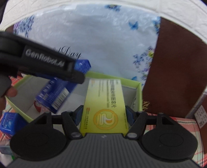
range to the carton near (139, 93) (cm) ... 18
sensor-to-surface at (126, 40) distance (cm) ... 17
the surface at (140, 118) to the carton near (139, 93) straight line (cm) ... 11
range to the yellow-green medicine box near (104, 100) (cm) ... 14
est. distance the yellow-green medicine box near (104, 100) to the surface at (52, 118) (cm) ... 8
the surface at (183, 109) depth from viewpoint (cm) ... 22
real distance the surface at (100, 31) to the surface at (126, 40) (cm) ... 5
